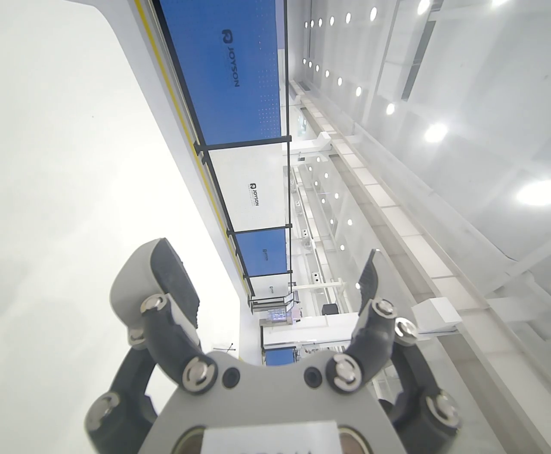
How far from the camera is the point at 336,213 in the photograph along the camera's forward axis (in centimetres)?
632.8

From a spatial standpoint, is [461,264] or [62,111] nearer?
[62,111]

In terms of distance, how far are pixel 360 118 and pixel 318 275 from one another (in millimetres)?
4523

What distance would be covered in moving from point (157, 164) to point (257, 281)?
3192 millimetres

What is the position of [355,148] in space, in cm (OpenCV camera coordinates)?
(234.6, -247.0, 533.8)

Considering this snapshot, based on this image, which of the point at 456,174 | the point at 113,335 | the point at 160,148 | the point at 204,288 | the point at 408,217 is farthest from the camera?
the point at 408,217

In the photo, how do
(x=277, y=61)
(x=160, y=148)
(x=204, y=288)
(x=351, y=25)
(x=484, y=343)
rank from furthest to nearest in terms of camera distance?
(x=351, y=25) → (x=484, y=343) → (x=277, y=61) → (x=204, y=288) → (x=160, y=148)

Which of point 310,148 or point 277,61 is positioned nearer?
point 277,61

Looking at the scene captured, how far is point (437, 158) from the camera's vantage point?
10.924ft

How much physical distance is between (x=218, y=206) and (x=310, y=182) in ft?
18.344

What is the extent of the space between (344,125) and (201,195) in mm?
5556

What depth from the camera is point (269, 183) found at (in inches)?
85.85

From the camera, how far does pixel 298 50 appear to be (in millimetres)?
7072

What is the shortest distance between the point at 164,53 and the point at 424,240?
447.9 cm

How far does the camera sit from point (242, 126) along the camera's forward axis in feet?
6.694

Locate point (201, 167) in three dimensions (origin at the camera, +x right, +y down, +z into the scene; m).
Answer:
(-0.725, -0.754, 2.056)

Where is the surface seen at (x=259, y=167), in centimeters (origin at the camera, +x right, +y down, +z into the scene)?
(-11.5, -75.5, 206.4)

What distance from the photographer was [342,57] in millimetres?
5624

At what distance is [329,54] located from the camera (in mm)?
6264

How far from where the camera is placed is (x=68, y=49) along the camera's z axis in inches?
8.05

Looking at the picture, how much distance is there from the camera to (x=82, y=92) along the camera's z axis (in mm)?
224

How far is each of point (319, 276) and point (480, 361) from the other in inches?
148.63
